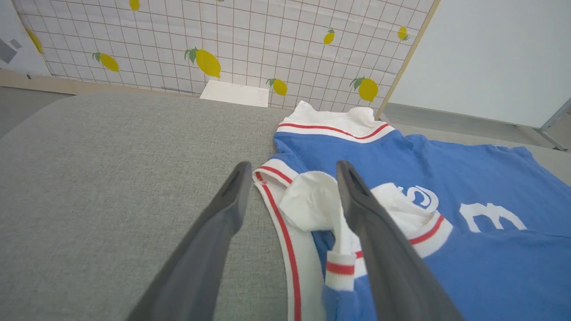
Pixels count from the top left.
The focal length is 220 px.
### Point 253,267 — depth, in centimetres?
It's roughly 15.6cm from the lens.

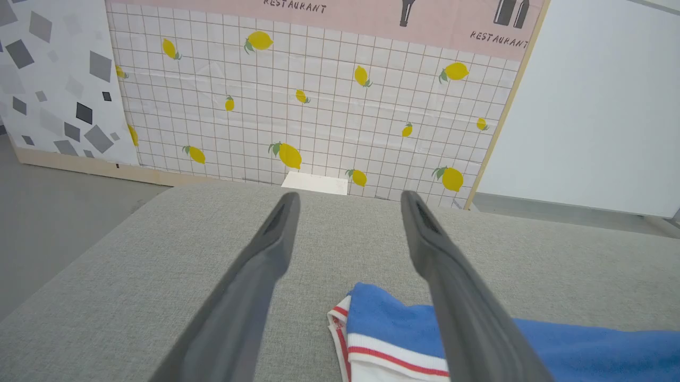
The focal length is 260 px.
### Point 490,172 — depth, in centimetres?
It's roughly 102.8cm from the lens.

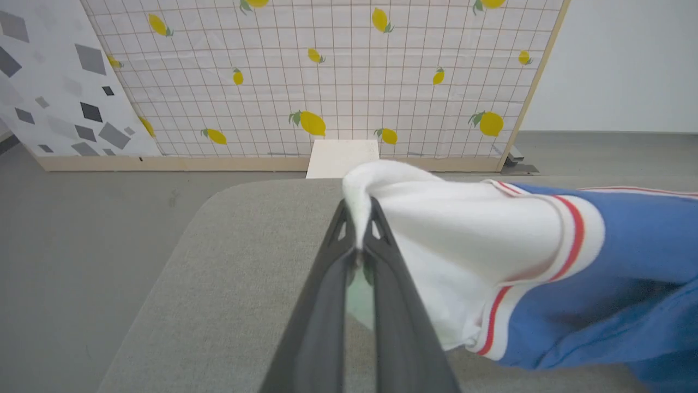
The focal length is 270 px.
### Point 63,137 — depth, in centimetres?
It's roughly 87.7cm from the lens.

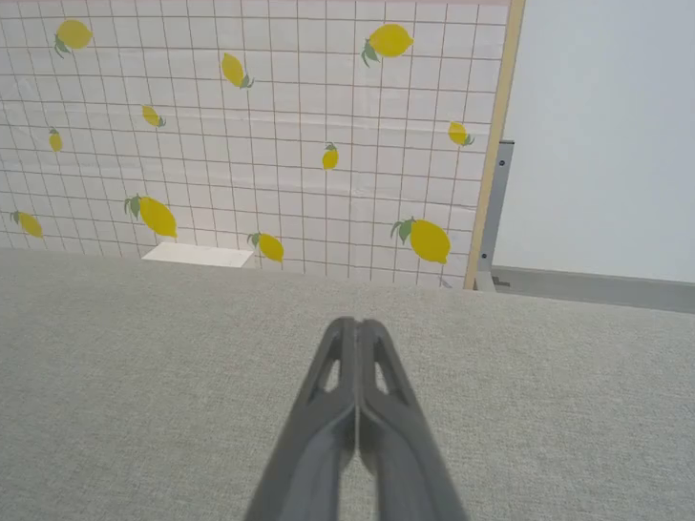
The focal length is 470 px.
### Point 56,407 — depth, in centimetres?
It's roughly 27.1cm from the lens.

